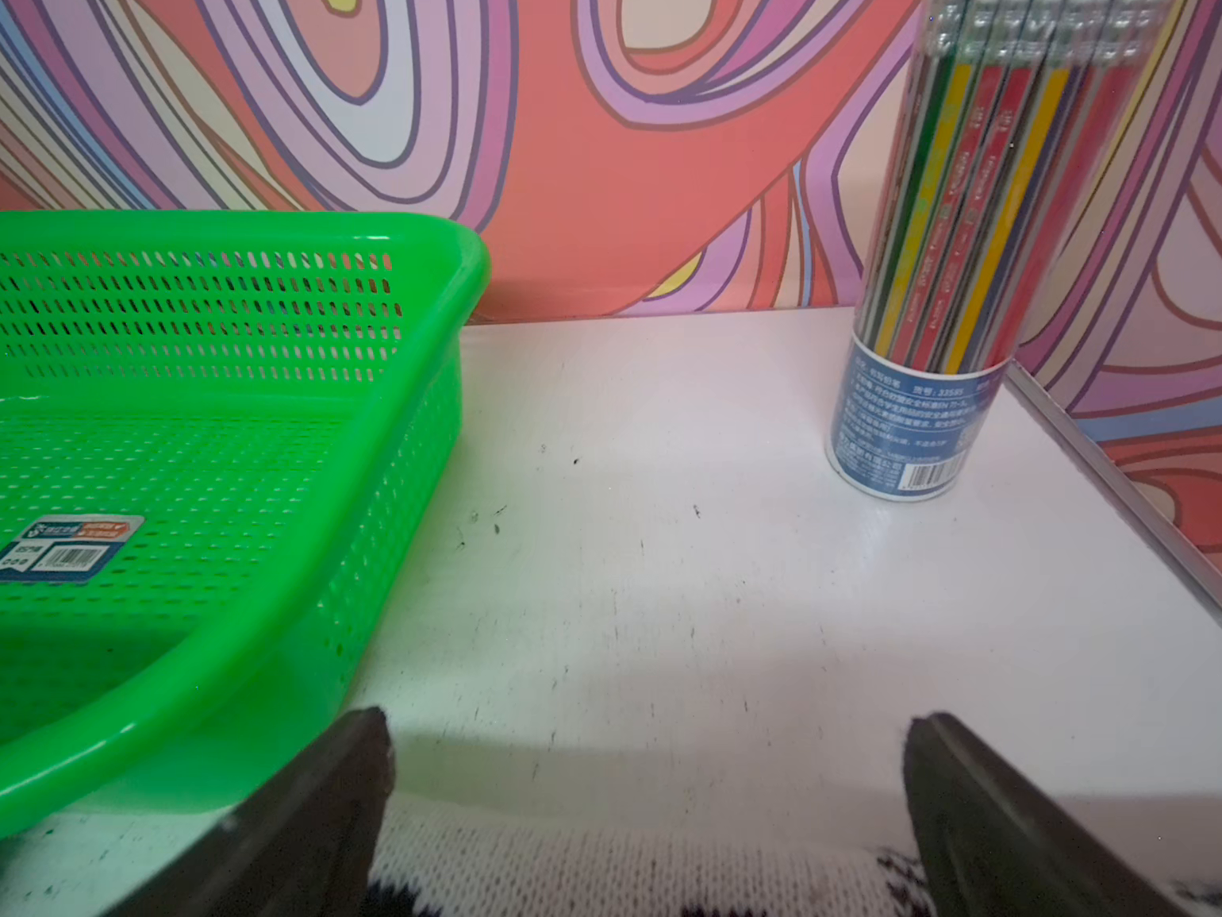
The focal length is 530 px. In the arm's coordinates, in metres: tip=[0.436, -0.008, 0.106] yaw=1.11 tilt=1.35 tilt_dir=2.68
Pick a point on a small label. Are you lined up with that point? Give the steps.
Small label: at (62, 548)
Spot straight below the gripper: (661, 845)
Gap right in the picture: about -0.279 m
Gap up in the picture: about 0.117 m
Picture right, in the arm's axes = (cos(yaw), sin(yaw)) = (cos(1.11), sin(1.11)) = (0.445, 0.896)
Picture up, in the arm's axes = (-sin(yaw), cos(yaw)) = (-0.896, 0.445)
Move = gap right * picture right + gap up * picture up = -0.279 * (0.445, 0.896) + 0.117 * (-0.896, 0.445) = (-0.229, -0.198) m
Goal = tip + move = (0.436, -0.008) + (-0.229, -0.198) = (0.207, -0.206) m
Length of the move = sqrt((-0.229)^2 + (-0.198)^2) = 0.303 m
Lined up (within 0.02 m)? 0.303 >= 0.02, so no
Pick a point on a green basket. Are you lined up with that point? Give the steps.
Green basket: at (205, 372)
Spot straight below the gripper: (661, 845)
Gap right in the picture: about -0.276 m
Gap up in the picture: about 0.227 m
Picture right, in the arm's axes = (cos(yaw), sin(yaw)) = (cos(1.11), sin(1.11)) = (0.445, 0.896)
Picture up, in the arm's axes = (-sin(yaw), cos(yaw)) = (-0.896, 0.445)
Move = gap right * picture right + gap up * picture up = -0.276 * (0.445, 0.896) + 0.227 * (-0.896, 0.445) = (-0.326, -0.146) m
Goal = tip + move = (0.436, -0.008) + (-0.326, -0.146) = (0.110, -0.154) m
Length of the move = sqrt((-0.326)^2 + (-0.146)^2) = 0.357 m
Lined up (within 0.02 m)? 0.357 >= 0.02, so no
